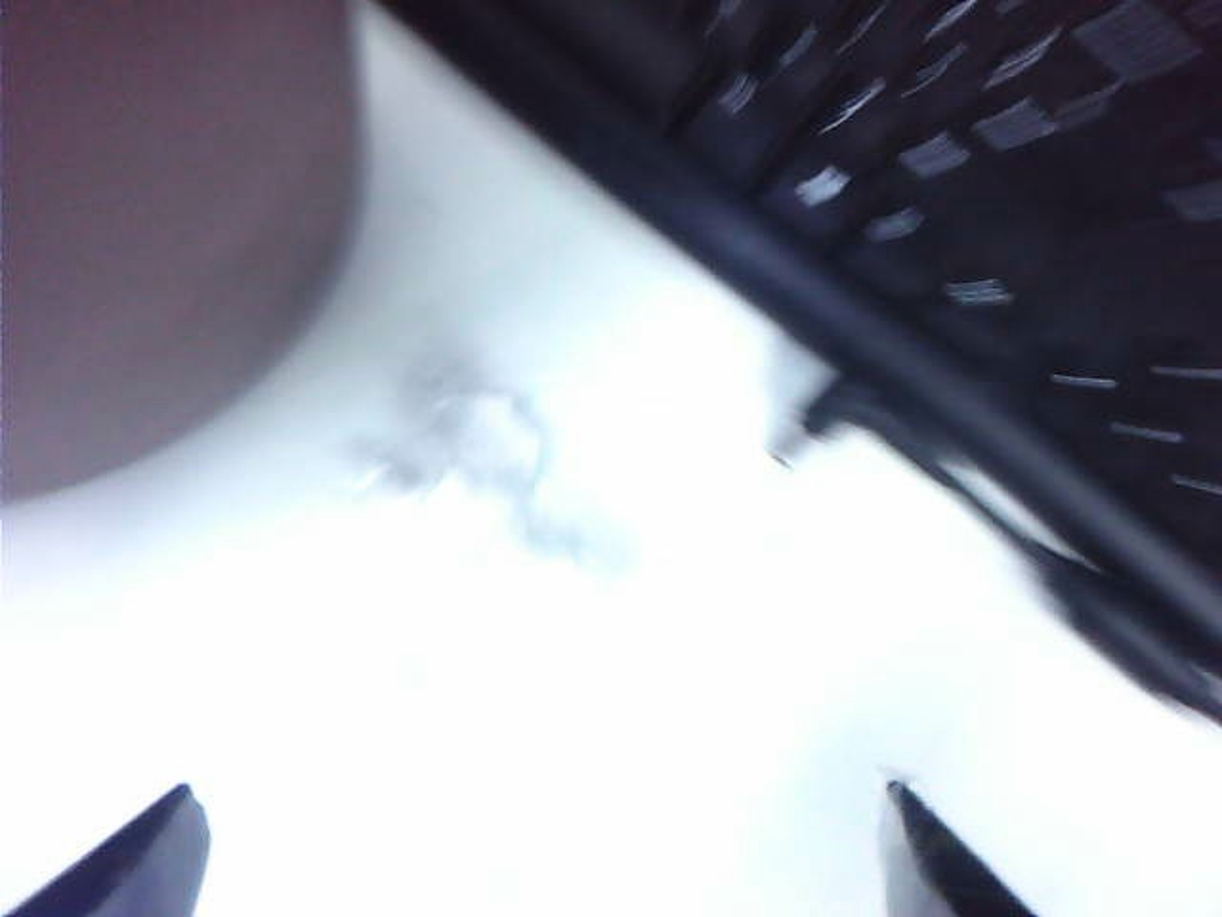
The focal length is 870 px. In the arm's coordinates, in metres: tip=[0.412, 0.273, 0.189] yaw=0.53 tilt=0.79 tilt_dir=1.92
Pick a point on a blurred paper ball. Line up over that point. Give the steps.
Blurred paper ball: at (478, 449)
Spot straight below the gripper: (508, 723)
Gap right in the picture ≈ -0.010 m
Gap up in the picture ≈ 0.060 m
Picture right, in the arm's axes = (cos(yaw), sin(yaw)) = (cos(0.53), sin(0.53)) = (0.863, 0.506)
Picture up, in the arm's axes = (-sin(yaw), cos(yaw)) = (-0.506, 0.863)
Move = gap right × picture right + gap up × picture up = -0.010 × (0.863, 0.506) + 0.060 × (-0.506, 0.863) = (-0.039, 0.047) m
New position = tip + move = (0.412, 0.273) + (-0.039, 0.047) = (0.373, 0.320) m
Length of the move = √((-0.039)² + 0.047²) = 0.061 m
Lined up before moving (within 0.02 m)? 0.061 ≥ 0.02, so no
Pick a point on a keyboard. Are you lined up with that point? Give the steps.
Keyboard: at (993, 211)
Spot straight below the gripper: (508, 723)
Gap right in the picture ≈ 0.104 m
Gap up in the picture ≈ 0.116 m
Picture right, in the arm's axes = (cos(yaw), sin(yaw)) = (cos(0.53), sin(0.53)) = (0.863, 0.506)
Picture up, in the arm's axes = (-sin(yaw), cos(yaw)) = (-0.506, 0.863)
Move = gap right × picture right + gap up × picture up = 0.104 × (0.863, 0.506) + 0.116 × (-0.506, 0.863) = (0.031, 0.153) m
New position = tip + move = (0.412, 0.273) + (0.031, 0.153) = (0.443, 0.426) m
Length of the move = √(0.031² + 0.153²) = 0.156 m
Lined up (within 0.02 m)? 0.156 ≥ 0.02, so no
